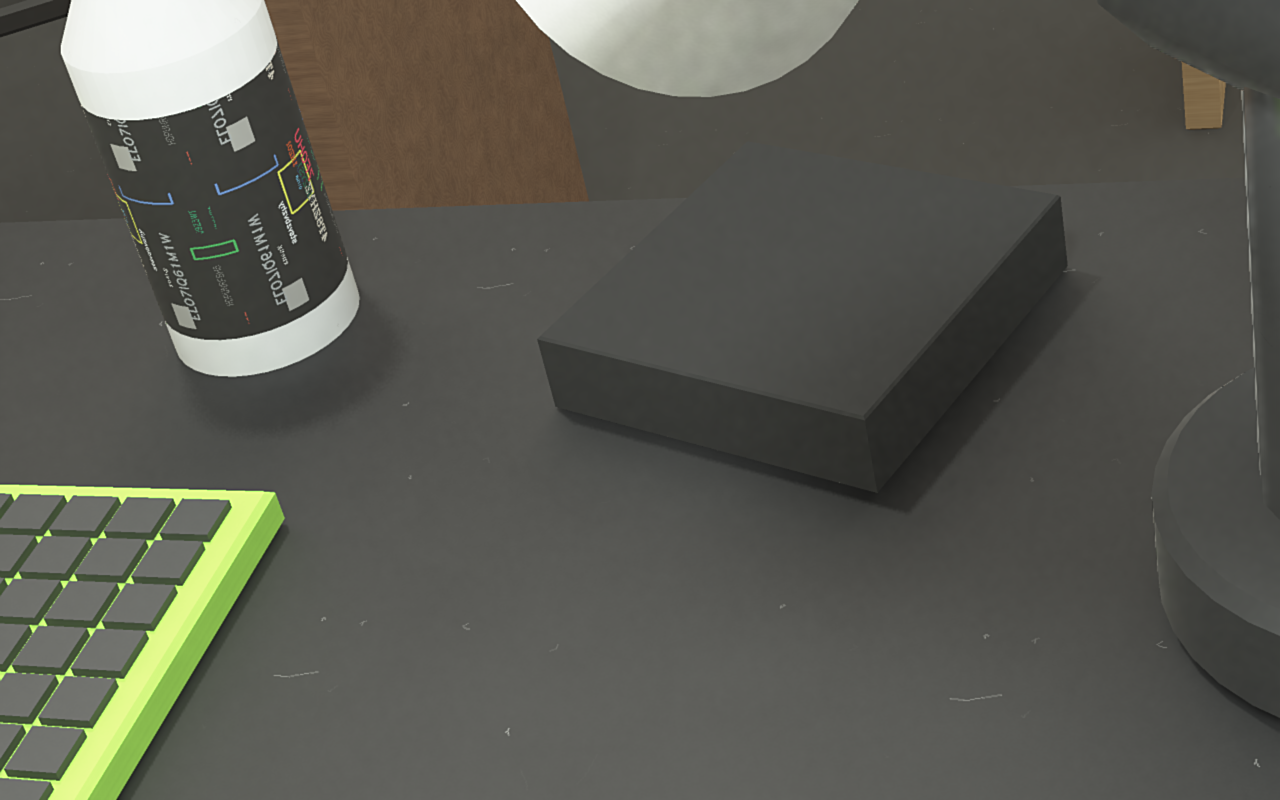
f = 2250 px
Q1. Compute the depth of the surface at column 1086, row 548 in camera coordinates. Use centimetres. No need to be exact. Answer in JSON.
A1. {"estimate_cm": 60}

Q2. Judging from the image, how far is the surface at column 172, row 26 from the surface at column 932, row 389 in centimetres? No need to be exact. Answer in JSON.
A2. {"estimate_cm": 25}

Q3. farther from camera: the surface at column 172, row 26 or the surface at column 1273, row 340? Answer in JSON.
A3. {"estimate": "surface at column 172, row 26"}

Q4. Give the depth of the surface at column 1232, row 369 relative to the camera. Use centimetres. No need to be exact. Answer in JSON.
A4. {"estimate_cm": 65}

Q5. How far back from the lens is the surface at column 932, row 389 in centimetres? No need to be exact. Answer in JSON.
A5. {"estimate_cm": 65}

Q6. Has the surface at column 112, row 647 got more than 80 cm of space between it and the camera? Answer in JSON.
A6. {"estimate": false}

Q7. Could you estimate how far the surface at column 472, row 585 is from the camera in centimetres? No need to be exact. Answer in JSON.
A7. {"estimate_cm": 64}

